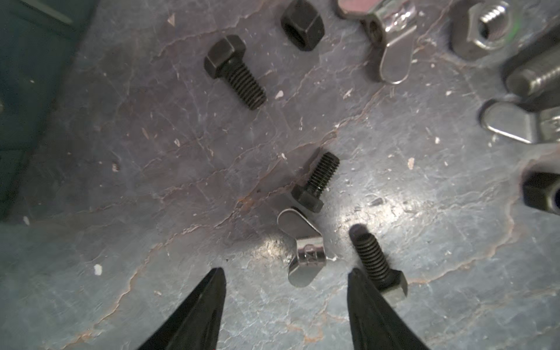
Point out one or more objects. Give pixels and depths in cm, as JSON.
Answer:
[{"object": "black nut", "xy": [302, 28], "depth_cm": 9.4}, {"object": "silver wing nut", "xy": [305, 257], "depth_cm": 12.0}]

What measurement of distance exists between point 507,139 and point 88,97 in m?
0.258

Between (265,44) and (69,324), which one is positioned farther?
(69,324)

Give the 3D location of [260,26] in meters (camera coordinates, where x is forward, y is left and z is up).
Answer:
(0.114, 0.013, 0.078)

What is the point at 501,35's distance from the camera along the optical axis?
0.098m

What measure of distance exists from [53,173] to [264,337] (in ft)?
0.592

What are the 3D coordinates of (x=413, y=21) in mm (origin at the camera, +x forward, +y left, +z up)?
(99, -65, 70)

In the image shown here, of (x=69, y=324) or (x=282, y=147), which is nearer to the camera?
(x=282, y=147)

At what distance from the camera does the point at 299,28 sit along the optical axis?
3.73 inches

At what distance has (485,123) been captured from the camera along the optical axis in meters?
0.111

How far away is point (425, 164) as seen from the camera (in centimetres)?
11.9

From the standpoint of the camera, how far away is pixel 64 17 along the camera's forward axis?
0.349ft

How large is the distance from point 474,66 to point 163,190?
20.2 cm

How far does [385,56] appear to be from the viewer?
0.103m

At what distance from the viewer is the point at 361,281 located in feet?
0.265

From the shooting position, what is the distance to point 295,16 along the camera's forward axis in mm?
94

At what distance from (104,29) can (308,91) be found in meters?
0.130
